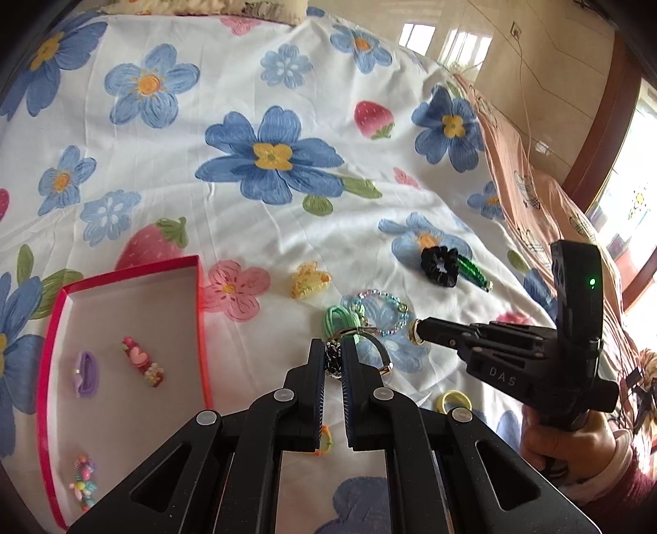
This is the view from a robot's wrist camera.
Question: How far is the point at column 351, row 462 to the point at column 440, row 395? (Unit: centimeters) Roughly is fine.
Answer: 11 cm

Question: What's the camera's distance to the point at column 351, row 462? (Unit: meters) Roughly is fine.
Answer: 0.16 m

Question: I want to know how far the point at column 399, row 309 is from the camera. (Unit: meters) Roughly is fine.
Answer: 0.29 m

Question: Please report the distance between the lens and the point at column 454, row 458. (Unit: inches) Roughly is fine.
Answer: 2 in

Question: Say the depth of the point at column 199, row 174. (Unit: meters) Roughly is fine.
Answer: 0.36 m

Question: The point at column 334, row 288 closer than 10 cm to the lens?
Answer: no

